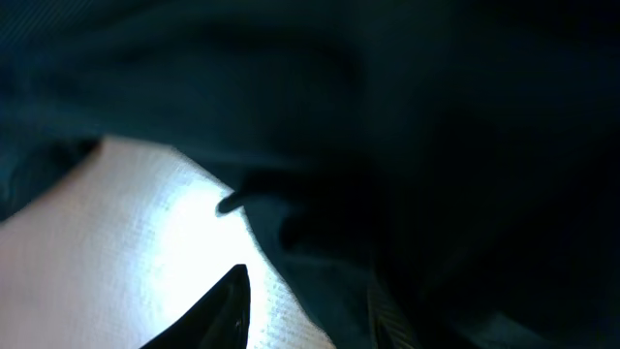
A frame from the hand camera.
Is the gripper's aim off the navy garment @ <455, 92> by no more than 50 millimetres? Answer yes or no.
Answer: no
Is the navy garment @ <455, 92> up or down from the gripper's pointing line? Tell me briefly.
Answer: Move up.
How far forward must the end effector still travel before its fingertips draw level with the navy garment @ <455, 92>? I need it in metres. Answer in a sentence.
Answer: Moving straight along its axis, the tool tip reaches the level of the navy garment @ <455, 92> after 0.052 metres.
